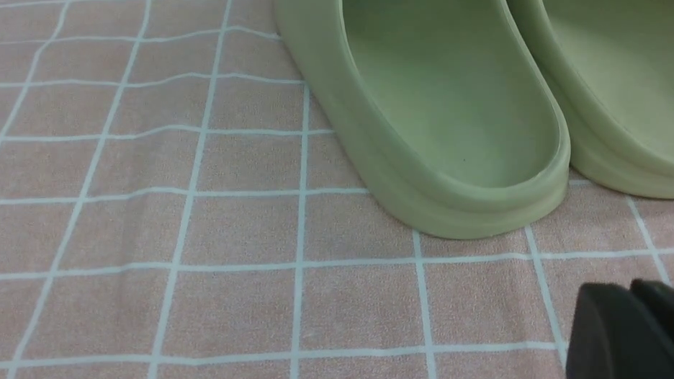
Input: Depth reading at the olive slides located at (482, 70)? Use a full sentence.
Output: The picture puts the olive slides located at (482, 70) at a depth of 30.8 cm.
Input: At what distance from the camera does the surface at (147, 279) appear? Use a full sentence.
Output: The camera is separated from the surface at (147, 279) by 25.7 cm.
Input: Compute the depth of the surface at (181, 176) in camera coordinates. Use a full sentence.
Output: From where the picture was taken, the surface at (181, 176) is about 29.5 cm away.
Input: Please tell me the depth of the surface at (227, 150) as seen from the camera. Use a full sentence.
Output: Measured from the camera, the surface at (227, 150) is 30.6 cm away.
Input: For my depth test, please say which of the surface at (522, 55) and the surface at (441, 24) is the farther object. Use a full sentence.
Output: Of the surface at (522, 55) and the surface at (441, 24), the one with the larger depth is the surface at (441, 24).
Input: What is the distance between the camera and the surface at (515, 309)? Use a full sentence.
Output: The range from the camera to the surface at (515, 309) is 24.4 cm.
